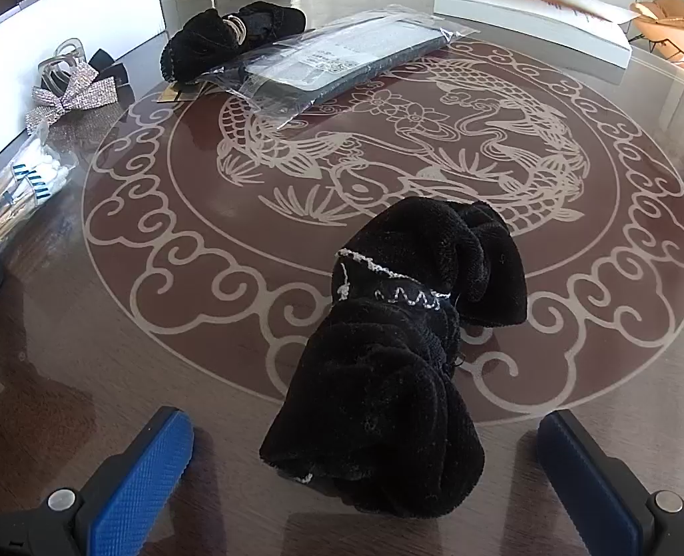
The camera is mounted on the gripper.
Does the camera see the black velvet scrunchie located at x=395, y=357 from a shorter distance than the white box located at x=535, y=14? yes
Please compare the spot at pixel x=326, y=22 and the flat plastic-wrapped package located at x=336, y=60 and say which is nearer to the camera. the flat plastic-wrapped package located at x=336, y=60
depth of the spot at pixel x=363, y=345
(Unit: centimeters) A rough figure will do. 9 cm
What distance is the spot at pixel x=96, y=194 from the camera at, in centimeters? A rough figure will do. 19 cm
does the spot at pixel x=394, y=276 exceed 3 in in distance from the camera yes
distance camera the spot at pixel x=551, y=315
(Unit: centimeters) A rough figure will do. 13 cm
